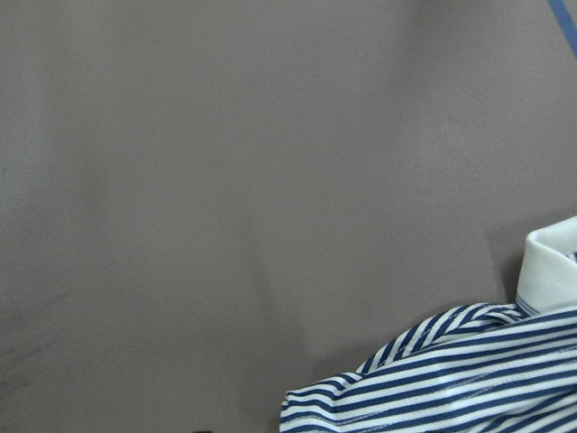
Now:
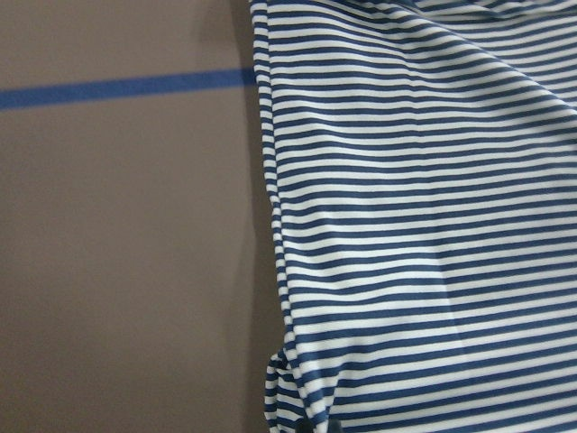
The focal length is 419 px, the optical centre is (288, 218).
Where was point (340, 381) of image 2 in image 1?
out of view
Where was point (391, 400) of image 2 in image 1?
out of view
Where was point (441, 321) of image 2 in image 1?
out of view
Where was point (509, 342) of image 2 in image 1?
out of view
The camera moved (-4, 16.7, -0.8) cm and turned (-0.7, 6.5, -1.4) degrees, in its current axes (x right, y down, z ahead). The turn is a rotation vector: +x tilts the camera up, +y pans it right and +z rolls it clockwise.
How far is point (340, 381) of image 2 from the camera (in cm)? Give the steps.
Match in image 1: out of view, so can't triangulate
Depth by eye: about 18.2 cm
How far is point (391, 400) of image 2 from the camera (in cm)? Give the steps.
Match in image 1: out of view, so can't triangulate
Depth by eye: about 18.6 cm
